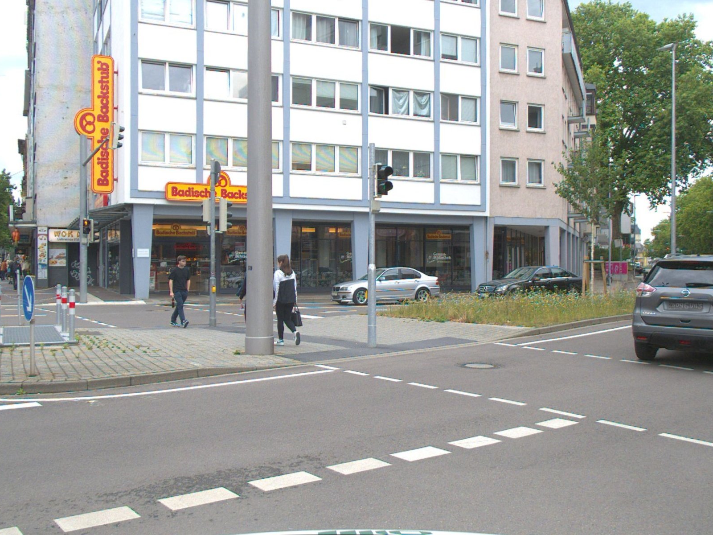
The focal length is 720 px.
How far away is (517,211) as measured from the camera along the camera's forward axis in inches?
1488

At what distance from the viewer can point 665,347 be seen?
36.8ft

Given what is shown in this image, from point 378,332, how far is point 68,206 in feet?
102

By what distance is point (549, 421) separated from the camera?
24.1 ft

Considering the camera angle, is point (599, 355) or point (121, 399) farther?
point (599, 355)

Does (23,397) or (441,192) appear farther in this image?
(441,192)

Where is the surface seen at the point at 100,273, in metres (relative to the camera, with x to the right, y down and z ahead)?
(-15.12, 0.32, 42.17)

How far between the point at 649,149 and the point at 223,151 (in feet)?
178

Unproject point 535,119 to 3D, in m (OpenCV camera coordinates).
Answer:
(10.15, -7.99, 40.97)

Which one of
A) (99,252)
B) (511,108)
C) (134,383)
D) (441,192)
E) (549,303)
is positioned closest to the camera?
(134,383)

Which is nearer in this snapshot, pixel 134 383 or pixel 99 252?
pixel 134 383

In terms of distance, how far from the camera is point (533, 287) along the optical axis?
2307 cm

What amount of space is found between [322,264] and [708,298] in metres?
28.6

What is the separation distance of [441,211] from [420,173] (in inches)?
81.3

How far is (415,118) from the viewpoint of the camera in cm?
3483

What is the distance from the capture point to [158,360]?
1118 cm

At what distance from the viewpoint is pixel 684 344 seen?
35.2 ft

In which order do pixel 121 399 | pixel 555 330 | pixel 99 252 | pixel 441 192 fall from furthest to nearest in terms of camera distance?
pixel 99 252
pixel 441 192
pixel 555 330
pixel 121 399

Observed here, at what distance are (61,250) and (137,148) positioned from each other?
15.4m

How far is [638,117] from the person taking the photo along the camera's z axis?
244 feet

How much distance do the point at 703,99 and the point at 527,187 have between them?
1694 inches

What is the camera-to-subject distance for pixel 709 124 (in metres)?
69.8

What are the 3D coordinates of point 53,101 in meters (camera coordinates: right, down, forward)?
(-17.52, -9.14, 41.03)
